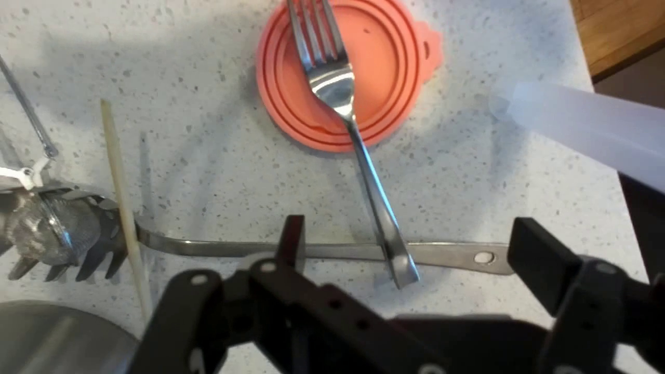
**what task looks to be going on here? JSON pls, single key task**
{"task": "gripper positioned over a speckled countertop with kitchen utensils, possibly to pick one up or sort them"}

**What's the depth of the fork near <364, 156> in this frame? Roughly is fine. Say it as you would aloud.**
Twenty-three centimetres

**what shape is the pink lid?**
round, with a small tab on the side

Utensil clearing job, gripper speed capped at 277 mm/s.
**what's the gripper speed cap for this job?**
The gripper speed is capped at 277 mm/s.

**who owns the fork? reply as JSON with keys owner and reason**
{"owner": null, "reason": "can't tell ownership from a photo"}

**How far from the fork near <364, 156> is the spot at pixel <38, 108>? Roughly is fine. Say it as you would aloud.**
Nineteen centimetres

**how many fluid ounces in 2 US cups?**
16 fl oz

